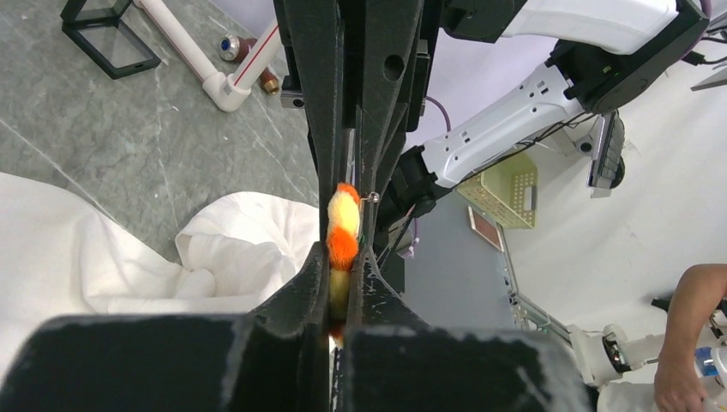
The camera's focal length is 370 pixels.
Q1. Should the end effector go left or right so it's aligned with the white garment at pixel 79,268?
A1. Left!

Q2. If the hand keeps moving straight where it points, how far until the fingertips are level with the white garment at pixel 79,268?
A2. About 2.6 inches.

